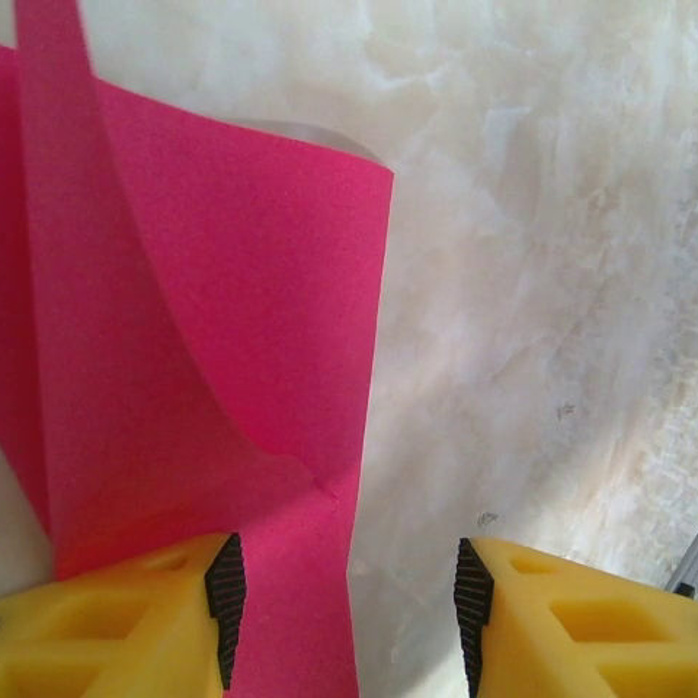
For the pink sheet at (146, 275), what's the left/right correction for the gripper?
left 1.0 inches
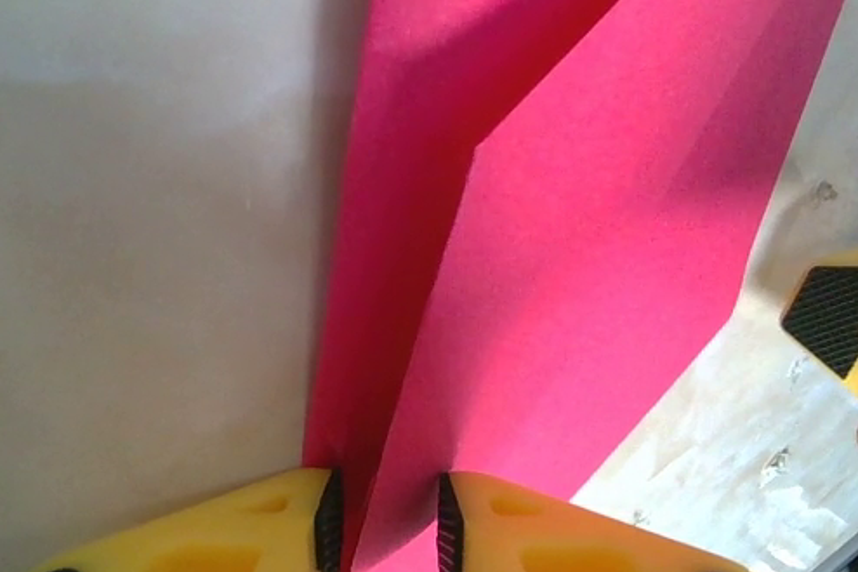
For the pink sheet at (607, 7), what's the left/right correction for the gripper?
right 1.0 inches
